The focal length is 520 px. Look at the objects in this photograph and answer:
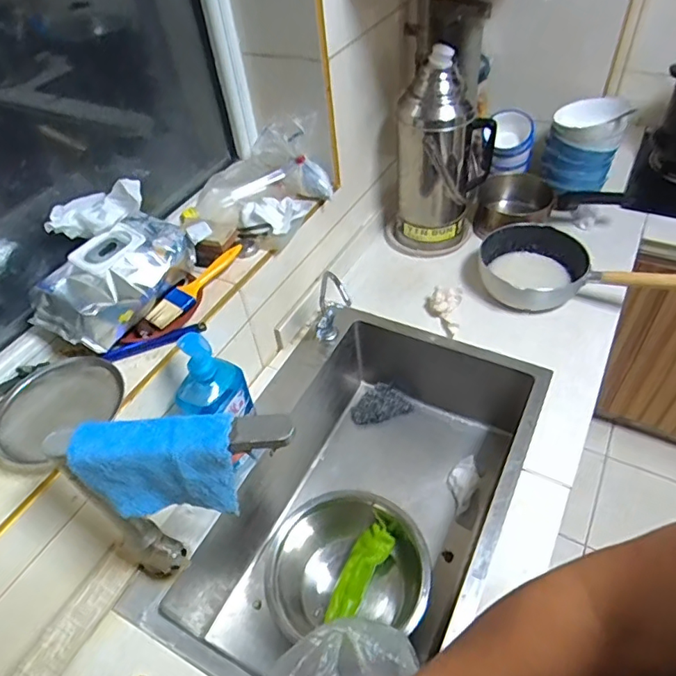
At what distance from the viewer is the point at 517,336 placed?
1.012 metres

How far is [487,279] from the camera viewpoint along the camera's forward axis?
102.7 cm

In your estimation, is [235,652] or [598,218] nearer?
[235,652]

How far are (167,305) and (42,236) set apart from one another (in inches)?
7.92

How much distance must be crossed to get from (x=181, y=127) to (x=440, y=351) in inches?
30.14

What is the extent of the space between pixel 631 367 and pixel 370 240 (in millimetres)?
887

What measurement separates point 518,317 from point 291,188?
0.513 metres

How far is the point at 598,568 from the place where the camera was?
0.355 m

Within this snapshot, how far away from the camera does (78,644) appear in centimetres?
68.4

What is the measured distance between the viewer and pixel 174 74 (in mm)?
1089

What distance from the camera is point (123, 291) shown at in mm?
735

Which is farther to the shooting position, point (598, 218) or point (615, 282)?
point (598, 218)

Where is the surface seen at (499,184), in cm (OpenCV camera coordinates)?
(38.7, -36.9, 124.2)

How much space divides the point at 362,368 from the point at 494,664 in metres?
0.804

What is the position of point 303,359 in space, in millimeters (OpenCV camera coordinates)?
(-68, 42, 1025)

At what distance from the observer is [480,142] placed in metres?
1.339

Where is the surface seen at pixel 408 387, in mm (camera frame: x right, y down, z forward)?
(153, 106, 1121)

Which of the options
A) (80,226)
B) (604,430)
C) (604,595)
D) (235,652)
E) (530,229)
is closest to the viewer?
(604,595)

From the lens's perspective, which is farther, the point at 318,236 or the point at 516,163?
the point at 516,163

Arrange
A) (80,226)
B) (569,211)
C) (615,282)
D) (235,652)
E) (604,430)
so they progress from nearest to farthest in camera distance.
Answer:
(80,226), (235,652), (615,282), (569,211), (604,430)

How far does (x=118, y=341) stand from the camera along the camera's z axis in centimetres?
74.4

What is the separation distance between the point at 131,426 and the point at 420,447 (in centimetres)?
69.9

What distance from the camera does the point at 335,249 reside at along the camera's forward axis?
1138 mm
